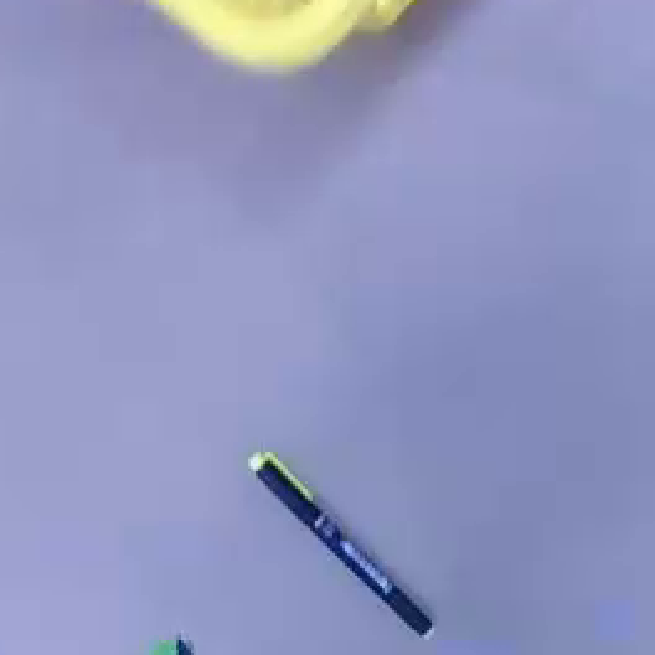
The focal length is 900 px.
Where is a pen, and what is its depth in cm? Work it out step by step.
Position in the image: (341, 544)
Edges: (254, 454), (432, 631)
Size in pixels = √((432 - 254)² + (631 - 454)²) = 251 px
Actual size ≈ 13.4 cm
Distance from the camera = focal length × actual size / size in pixels = 900 × 13.4 / 251 = 48.0 cm
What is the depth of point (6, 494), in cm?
50.1
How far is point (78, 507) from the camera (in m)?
0.493
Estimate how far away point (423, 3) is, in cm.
41.2
